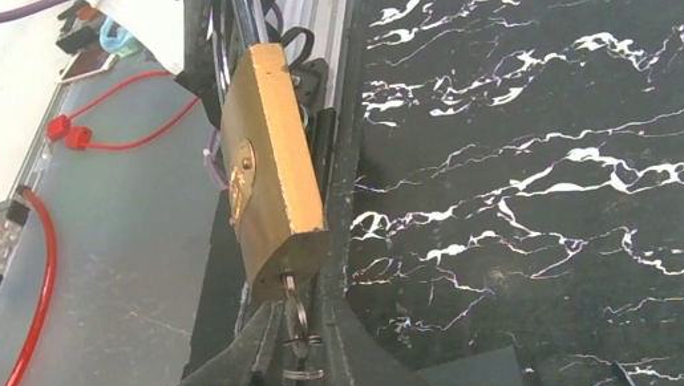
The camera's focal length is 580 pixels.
front-most of point (545, 369), point (19, 230): Point (545, 369)
straight-line distance point (35, 330) to point (670, 80): 662 mm
camera depth of point (339, 208): 504 mm
